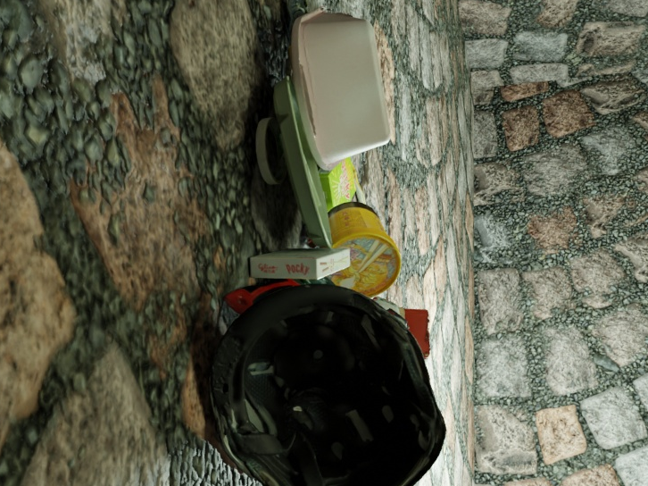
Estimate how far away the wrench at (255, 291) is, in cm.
101.1
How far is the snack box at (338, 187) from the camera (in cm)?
132.1
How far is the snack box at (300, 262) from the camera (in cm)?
103.2
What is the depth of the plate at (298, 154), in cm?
106.4
